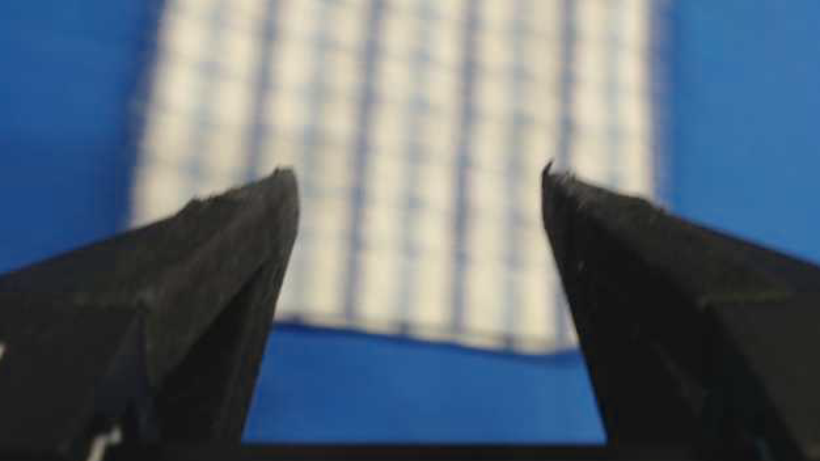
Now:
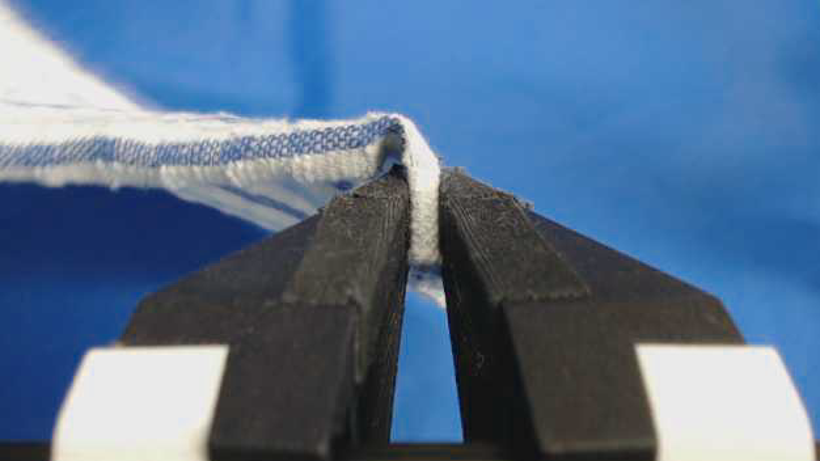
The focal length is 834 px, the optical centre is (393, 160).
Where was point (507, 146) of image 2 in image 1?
out of view
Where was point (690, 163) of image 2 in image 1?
out of view
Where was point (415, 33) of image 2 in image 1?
out of view
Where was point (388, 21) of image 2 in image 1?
out of view
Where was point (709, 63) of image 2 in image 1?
out of view
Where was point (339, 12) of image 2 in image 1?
out of view
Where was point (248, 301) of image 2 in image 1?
on the gripper
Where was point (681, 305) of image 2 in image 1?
on the gripper
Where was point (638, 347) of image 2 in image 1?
moved
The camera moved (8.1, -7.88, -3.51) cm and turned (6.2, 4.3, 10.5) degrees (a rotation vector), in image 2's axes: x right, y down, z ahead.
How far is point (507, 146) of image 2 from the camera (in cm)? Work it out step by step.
Match in image 1: out of view, so can't triangulate
Depth by eye: about 33.1 cm
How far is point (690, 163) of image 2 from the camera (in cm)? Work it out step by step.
Match in image 1: out of view, so can't triangulate
Depth by eye: about 34.7 cm
